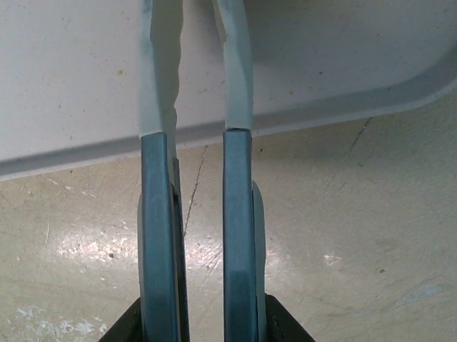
### Sighting down the gripper, is the tray at (34, 80) within 0.042 metres of that line? Answer yes or no.
no

### Along the direction of approach, how far does the tray at (34, 80) lie ahead of the tips? In m, please. No need to be exact.
0.10 metres

